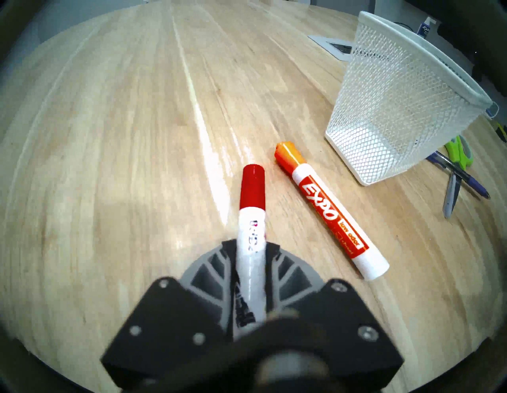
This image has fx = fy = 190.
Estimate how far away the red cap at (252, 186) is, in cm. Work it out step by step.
Real span ≈ 1.6 cm
Endpoints: (241, 186), (264, 187)
Apparent span = √((264 − 241)² + (187 − 186)²) = 23 px
Distance = focal length × real span / apparent span = 190 × 1.6 / 23 = 13.2 cm
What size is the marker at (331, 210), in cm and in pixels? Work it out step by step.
Real span ≈ 11.9 cm
Endpoints: (280, 142), (380, 275)
Apparent span = √((380 − 280)² + (275 − 142)²) = 166 px
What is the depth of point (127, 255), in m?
0.113
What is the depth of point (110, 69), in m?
0.222
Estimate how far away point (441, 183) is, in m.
0.184
